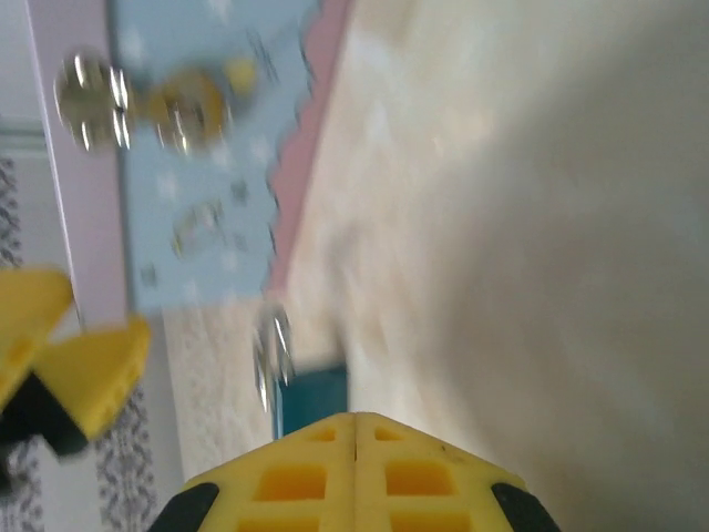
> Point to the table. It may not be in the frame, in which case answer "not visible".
<532, 222>
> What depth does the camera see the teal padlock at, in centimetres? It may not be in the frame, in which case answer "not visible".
13.6 cm
